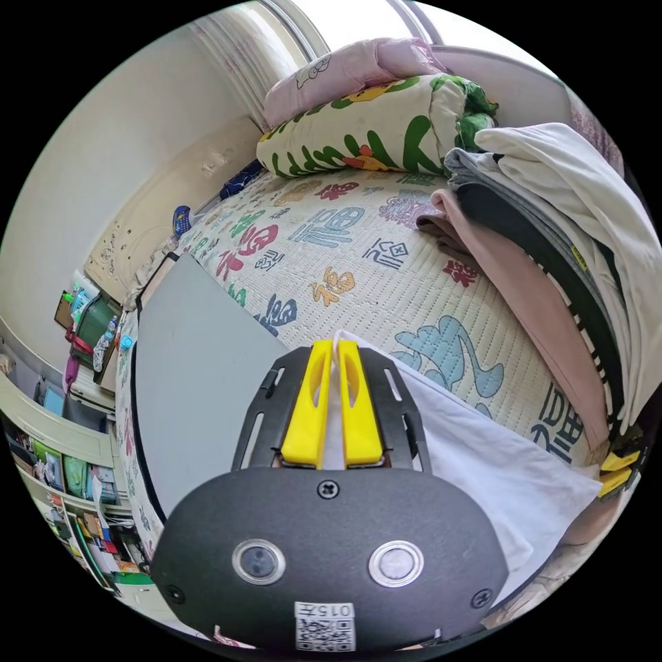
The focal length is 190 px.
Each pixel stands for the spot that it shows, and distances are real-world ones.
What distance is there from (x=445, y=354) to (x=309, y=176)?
1.770 metres

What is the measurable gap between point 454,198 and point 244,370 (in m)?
0.784

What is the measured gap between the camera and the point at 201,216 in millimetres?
2307

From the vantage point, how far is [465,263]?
45.3cm

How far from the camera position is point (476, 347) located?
14.25 inches

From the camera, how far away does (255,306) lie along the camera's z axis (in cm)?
65.2

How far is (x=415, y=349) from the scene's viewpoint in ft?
1.343

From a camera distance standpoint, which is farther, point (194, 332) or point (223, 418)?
point (194, 332)

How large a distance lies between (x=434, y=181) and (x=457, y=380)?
0.989 m

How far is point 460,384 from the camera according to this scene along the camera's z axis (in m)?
0.345

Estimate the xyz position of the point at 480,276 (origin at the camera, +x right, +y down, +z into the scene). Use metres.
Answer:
(0.404, -0.167, 0.423)

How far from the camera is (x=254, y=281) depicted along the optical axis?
74.0 centimetres

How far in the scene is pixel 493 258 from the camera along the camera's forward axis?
14.41 inches

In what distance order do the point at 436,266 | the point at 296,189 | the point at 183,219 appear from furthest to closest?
the point at 183,219 → the point at 296,189 → the point at 436,266

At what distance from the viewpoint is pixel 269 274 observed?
0.724 metres

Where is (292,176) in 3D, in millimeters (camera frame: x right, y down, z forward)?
(-380, -1507, 1428)

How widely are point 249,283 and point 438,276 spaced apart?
692mm

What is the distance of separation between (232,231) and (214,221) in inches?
36.78

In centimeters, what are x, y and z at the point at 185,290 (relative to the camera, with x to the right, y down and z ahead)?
(-96.8, -30.8, 104.1)

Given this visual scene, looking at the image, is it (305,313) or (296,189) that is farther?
(296,189)

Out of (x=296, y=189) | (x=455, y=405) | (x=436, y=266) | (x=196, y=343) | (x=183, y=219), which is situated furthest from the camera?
(x=183, y=219)

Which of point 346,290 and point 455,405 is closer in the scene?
point 455,405

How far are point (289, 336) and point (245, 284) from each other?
0.390 meters
